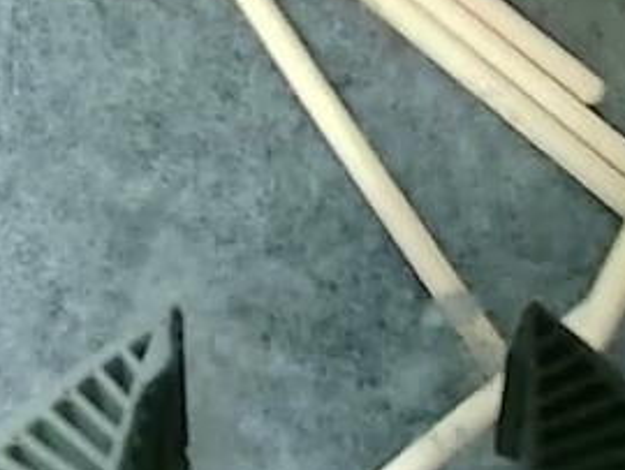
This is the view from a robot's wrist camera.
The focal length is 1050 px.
d_depth(pixel (563,258), pixel (542,350)) - 5.5 centimetres
measured depth of pixel (619,151) - 17.6 centimetres
real distance pixel (542,350) to pixel (244,295) - 6.4 centimetres
measured depth of pixel (244,295) - 17.6 centimetres
distance between pixel (619,151) and pixel (609,311) - 2.7 centimetres
